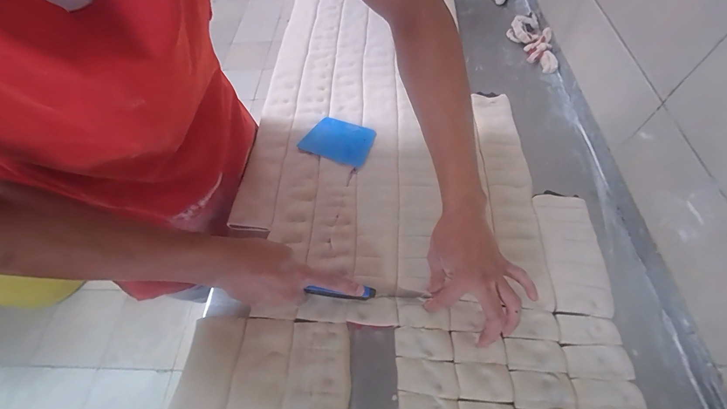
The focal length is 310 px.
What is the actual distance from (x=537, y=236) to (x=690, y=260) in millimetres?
158

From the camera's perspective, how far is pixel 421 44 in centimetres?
33.8

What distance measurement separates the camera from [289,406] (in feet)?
1.15

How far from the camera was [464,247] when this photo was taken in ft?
1.15

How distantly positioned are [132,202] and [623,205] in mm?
687

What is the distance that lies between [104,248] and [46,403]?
4.920 ft

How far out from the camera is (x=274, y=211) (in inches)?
19.57

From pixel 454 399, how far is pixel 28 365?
1.71 metres

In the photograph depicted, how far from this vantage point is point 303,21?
2.589 ft

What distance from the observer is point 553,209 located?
46.1 cm

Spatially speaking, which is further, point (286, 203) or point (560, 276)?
point (286, 203)

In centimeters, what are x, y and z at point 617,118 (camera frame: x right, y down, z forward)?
(39.8, -13.5, 48.2)

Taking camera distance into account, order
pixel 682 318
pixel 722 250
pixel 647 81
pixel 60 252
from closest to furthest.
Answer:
pixel 60 252
pixel 722 250
pixel 682 318
pixel 647 81

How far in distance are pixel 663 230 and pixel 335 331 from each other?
1.457 ft

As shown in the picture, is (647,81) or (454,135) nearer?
(454,135)

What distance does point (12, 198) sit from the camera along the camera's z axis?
0.842 ft

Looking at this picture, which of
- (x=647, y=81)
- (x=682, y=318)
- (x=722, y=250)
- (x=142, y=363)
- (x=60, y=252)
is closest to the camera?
(x=60, y=252)

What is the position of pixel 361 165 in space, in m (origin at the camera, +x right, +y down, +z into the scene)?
(-0.003, -0.067, 0.527)

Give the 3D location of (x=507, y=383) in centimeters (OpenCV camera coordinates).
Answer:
(16.5, 20.5, 35.3)

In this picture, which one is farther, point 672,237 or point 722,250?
point 672,237

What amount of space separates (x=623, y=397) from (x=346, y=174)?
0.45m

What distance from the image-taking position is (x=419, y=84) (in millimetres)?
366

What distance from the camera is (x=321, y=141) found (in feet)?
1.83
